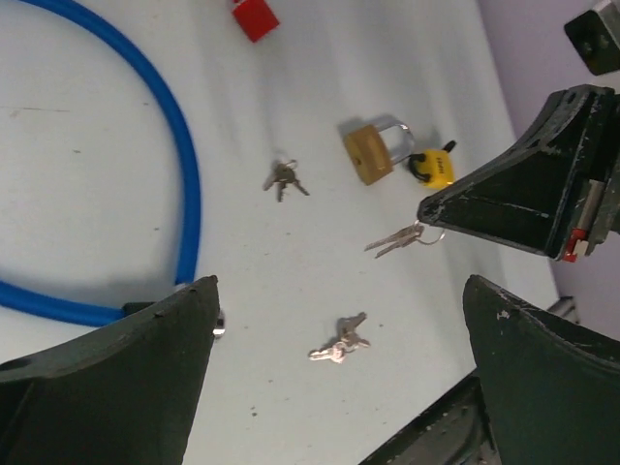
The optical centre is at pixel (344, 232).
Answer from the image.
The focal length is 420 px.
(1) what's the x/y/z offset of the small metal key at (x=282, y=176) from the fingertips in cm? camera axes: x right, y up, z backward
Solution: (-5.2, 6.8, -21.3)
(2) Express the red lock's location in a fingertip-centered frame whose axes match the camera (x right, y up, z backward). Units: cm.
Solution: (-8.1, 20.3, -20.7)
